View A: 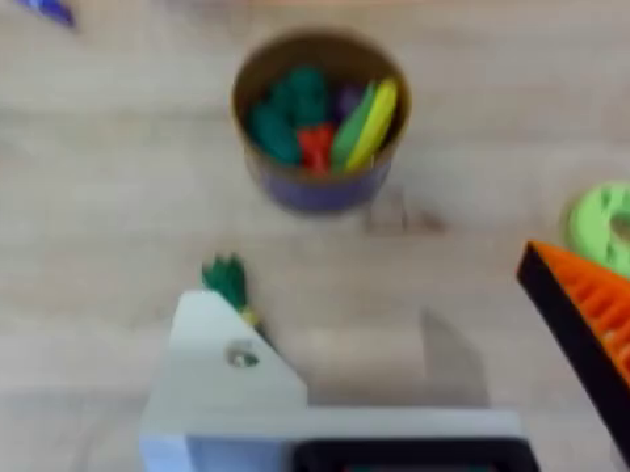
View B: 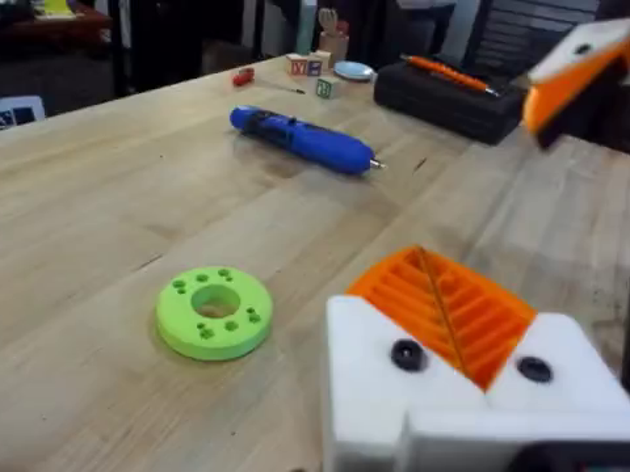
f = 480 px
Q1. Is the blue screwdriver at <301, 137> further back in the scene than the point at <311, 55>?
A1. no

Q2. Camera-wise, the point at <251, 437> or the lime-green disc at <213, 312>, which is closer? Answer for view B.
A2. the point at <251, 437>

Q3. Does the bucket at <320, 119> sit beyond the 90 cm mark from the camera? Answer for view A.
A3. no

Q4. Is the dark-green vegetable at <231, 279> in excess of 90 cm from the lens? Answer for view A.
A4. no

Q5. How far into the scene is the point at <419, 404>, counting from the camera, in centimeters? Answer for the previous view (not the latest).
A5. ~38.3 cm

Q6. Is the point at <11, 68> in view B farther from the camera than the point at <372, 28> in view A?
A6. yes

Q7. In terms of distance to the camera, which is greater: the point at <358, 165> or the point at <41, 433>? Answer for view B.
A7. the point at <358, 165>

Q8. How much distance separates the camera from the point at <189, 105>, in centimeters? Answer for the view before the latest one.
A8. ~48.5 cm

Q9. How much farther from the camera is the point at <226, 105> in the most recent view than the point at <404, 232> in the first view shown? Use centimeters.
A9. 31.6 cm

